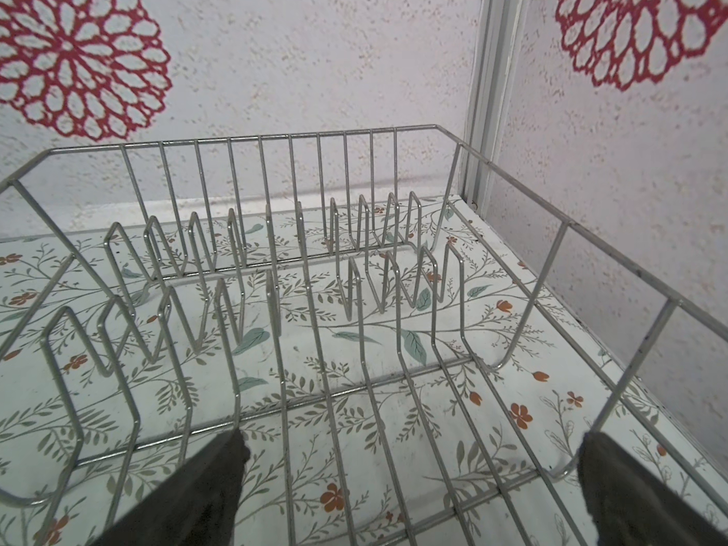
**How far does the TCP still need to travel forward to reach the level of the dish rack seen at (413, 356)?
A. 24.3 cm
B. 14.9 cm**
B

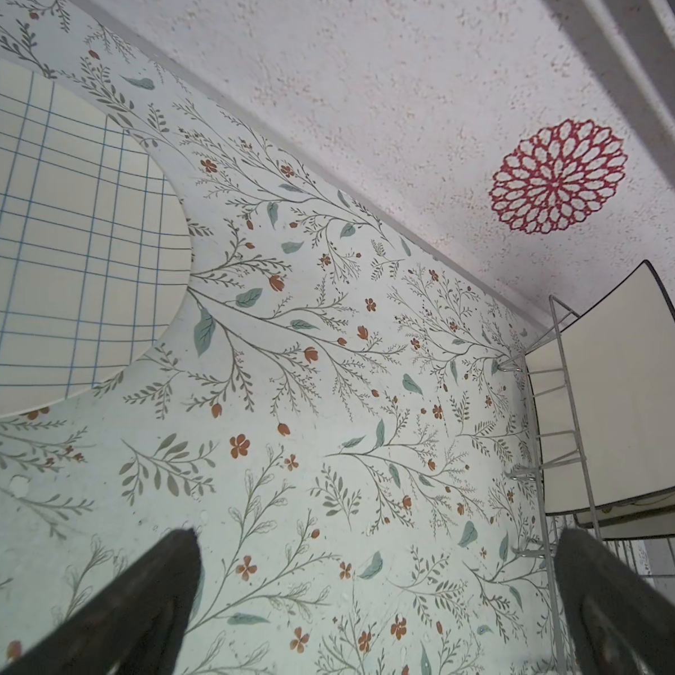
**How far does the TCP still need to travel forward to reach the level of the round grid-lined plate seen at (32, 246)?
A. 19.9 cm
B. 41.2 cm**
A

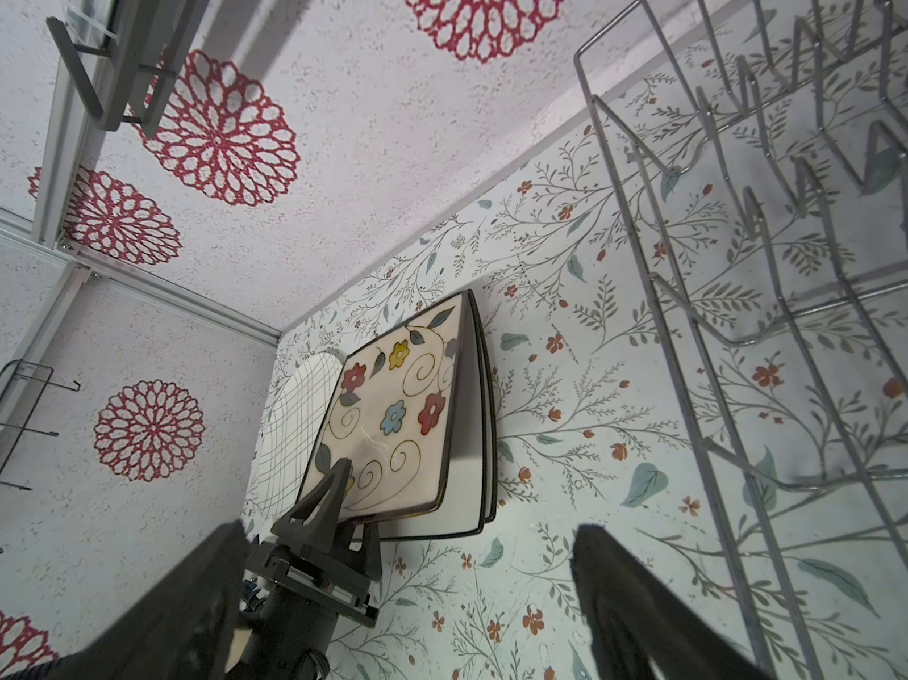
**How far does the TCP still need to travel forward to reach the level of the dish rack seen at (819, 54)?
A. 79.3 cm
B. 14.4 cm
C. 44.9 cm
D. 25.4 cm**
D

